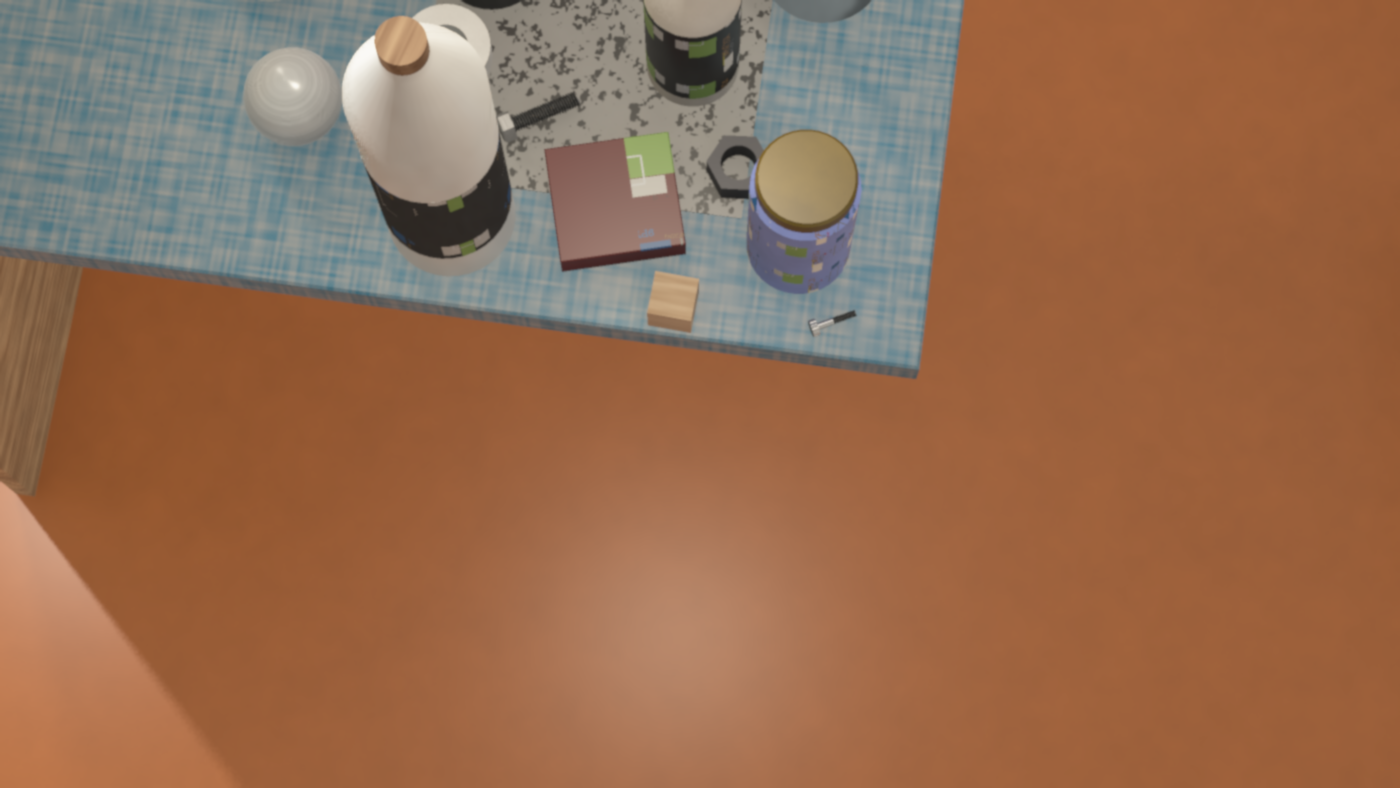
**How far is the bolt located at (x=534, y=115) from where the picture was taken?
[a] 1.03 m
[b] 2.94 m
[c] 1.74 m
[d] 4.98 m**
[c] 1.74 m

**I'd like the distance from the camera to point (x=105, y=96).
[a] 3.20 m
[b] 1.76 m**
[b] 1.76 m

**what is distance of the block located at (x=673, y=302) to the camera
[a] 1.69 m
[b] 1.16 m**
[a] 1.69 m

